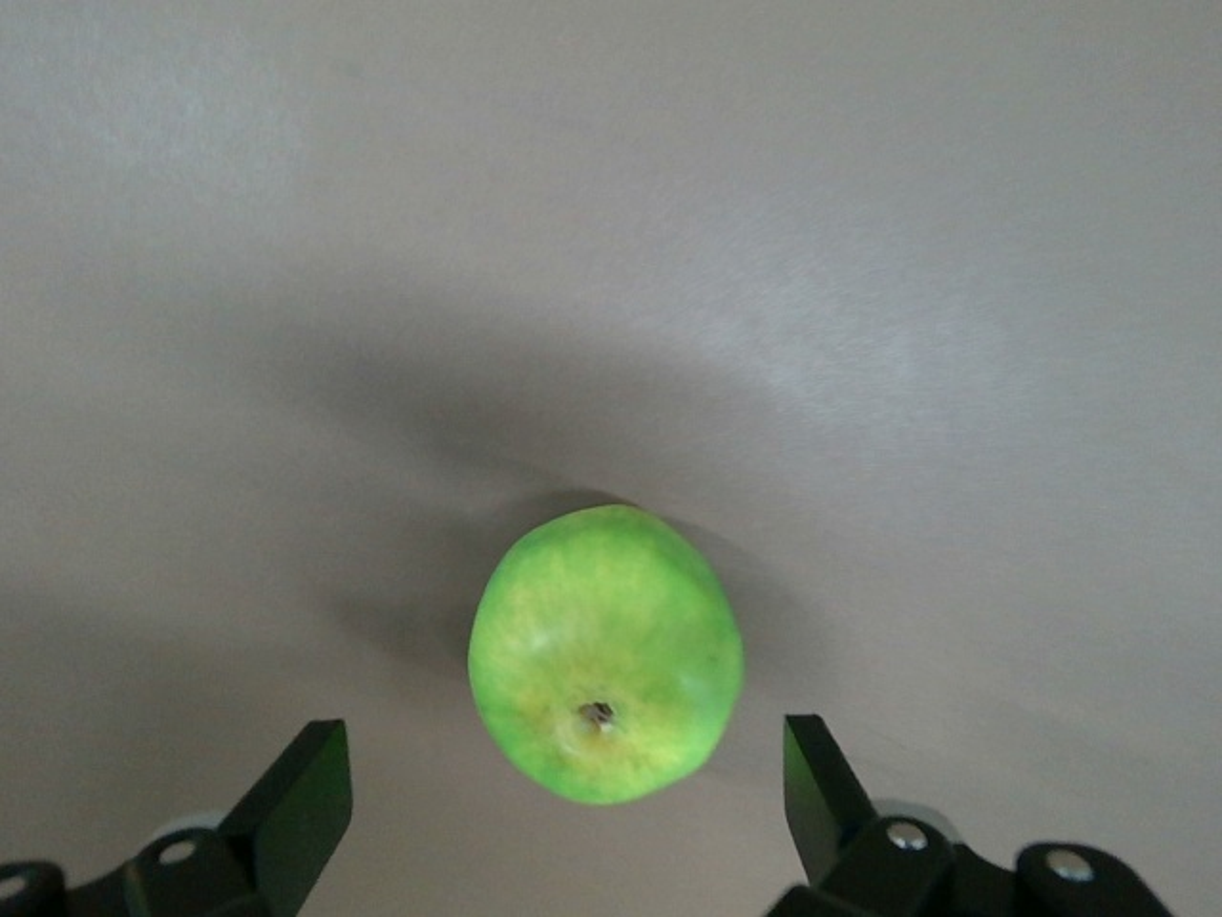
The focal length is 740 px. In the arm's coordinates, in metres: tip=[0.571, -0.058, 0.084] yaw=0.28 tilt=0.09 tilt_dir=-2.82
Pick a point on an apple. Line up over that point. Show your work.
Apple: at (606, 654)
Where the gripper would land: (578, 693)
Offset right in the image ≈ 0.007 m
Offset up in the image ≈ 0.010 m
Image right, in the arm's axes = (cos(yaw), sin(yaw)) = (cos(0.28), sin(0.28)) = (0.961, 0.276)
Image up, in the arm's axes = (-sin(yaw), cos(yaw)) = (-0.276, 0.961)
Move = offset right × image right + offset up × image up = 0.007 × (0.961, 0.276) + 0.010 × (-0.276, 0.961) = (0.004, 0.012) m
New position = tip + move = (0.571, -0.058) + (0.004, 0.012) = (0.575, -0.046) m
Length of the move = √(0.004² + 0.012²) = 0.013 m
Lined up before moving (within 0.02 m)? 0.013 < 0.02, so yes
